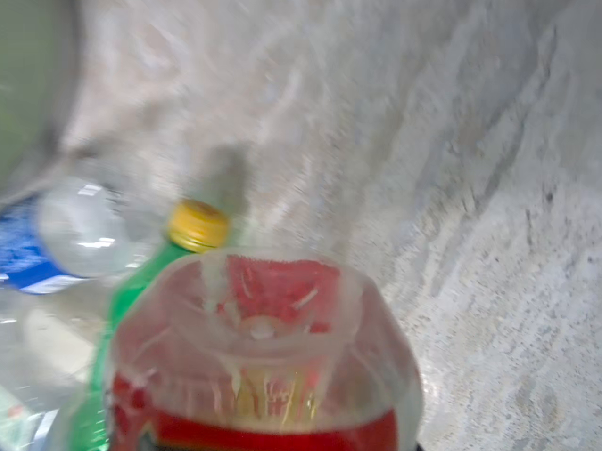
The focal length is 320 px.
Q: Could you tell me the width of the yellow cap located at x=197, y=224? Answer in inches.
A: About 1.1 inches.
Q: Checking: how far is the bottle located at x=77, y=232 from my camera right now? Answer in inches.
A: About 6.4 inches.
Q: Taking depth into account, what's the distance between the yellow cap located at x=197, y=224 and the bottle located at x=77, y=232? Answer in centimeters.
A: About 6.4 centimeters.
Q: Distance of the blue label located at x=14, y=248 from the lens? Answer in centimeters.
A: About 16.5 centimeters.
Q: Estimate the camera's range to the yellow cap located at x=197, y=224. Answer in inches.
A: About 6.1 inches.
